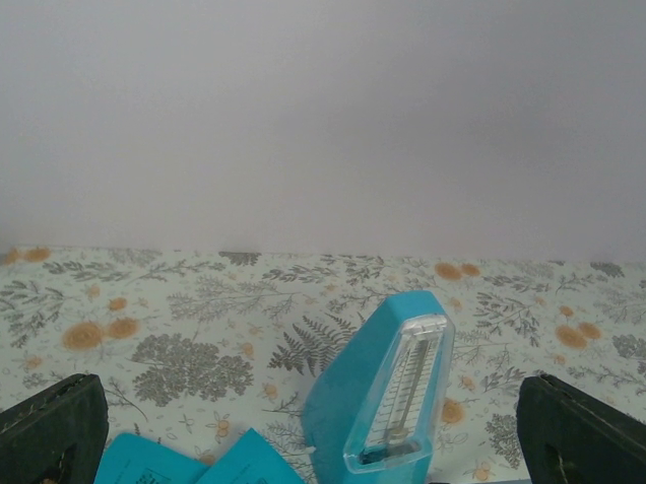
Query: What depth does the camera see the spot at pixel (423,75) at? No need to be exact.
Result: It's about 20 inches away.
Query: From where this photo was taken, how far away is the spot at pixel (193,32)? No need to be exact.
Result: Somewhere near 17 inches.
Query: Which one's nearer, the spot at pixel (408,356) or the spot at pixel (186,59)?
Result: The spot at pixel (408,356), it seems.
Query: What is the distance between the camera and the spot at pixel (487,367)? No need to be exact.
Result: Estimated at 21 inches.
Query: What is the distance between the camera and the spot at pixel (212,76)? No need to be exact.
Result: It's 18 inches away.
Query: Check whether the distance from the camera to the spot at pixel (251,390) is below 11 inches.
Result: Nope.
